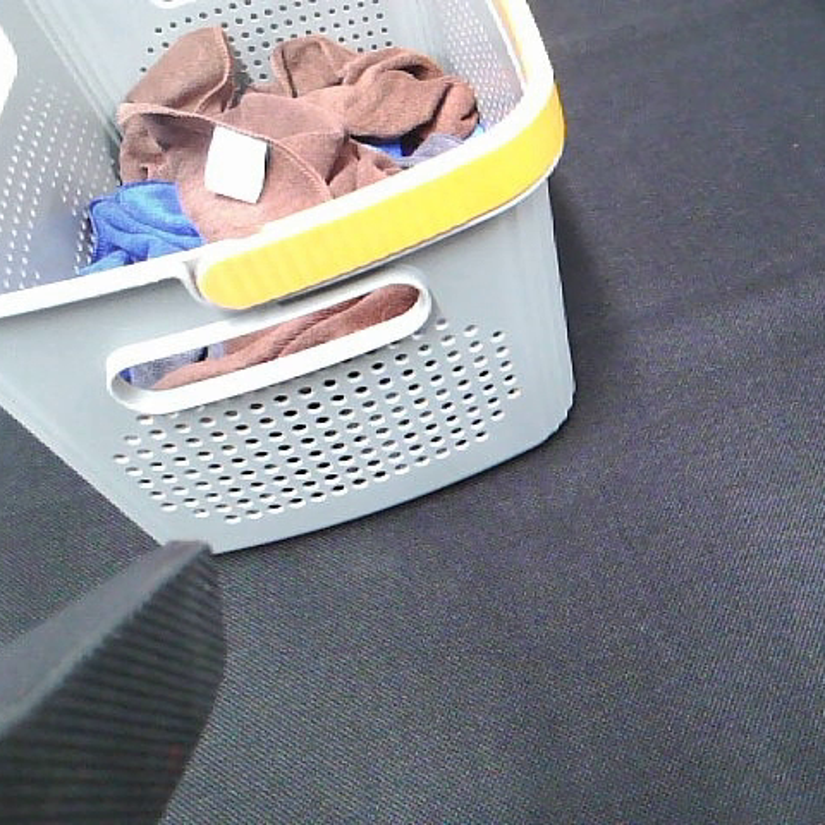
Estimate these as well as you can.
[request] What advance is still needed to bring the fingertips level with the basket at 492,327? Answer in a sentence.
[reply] The forward offset of the basket at 492,327 from the gripper's fingertips along the tool axis is 24.0 centimeters.
